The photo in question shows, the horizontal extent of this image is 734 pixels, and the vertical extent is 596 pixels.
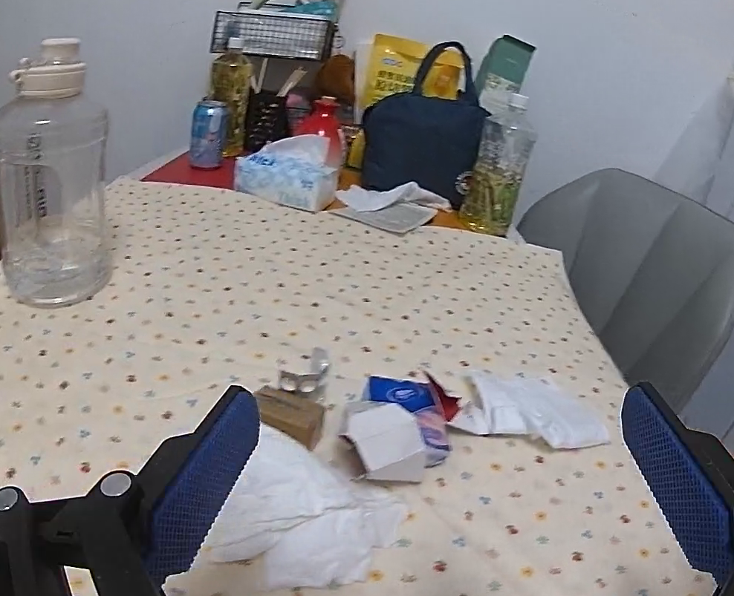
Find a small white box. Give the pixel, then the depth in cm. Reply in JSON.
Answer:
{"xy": [387, 443], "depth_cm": 25.4}

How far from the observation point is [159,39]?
92.4 centimetres

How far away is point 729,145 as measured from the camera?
937mm

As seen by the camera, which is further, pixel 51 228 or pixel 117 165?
pixel 117 165

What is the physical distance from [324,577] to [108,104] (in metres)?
1.218

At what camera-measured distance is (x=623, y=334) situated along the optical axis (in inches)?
28.13

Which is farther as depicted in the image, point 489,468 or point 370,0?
point 370,0

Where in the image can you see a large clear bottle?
(49,213)

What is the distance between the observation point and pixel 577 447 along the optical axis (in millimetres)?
319

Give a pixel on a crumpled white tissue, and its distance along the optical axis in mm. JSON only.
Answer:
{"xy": [305, 517], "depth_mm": 217}

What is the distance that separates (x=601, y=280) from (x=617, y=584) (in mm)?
663

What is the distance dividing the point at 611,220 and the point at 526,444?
614 millimetres

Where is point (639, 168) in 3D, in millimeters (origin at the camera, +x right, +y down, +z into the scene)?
(741, -353, 1057)

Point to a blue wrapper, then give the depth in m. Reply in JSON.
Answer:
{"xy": [406, 391], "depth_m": 0.329}

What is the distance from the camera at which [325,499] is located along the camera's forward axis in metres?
0.224

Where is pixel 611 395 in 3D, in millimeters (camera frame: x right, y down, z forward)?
(227, 98, 382)

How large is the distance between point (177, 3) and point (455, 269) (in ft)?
3.125

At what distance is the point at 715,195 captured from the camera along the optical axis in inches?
39.21

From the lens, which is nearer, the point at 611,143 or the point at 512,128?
the point at 512,128

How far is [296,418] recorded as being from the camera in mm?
270

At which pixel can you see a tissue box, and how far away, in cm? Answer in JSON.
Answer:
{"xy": [287, 176], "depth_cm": 61.8}

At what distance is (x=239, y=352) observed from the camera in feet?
1.181

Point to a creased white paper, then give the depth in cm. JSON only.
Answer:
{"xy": [532, 413], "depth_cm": 32.2}
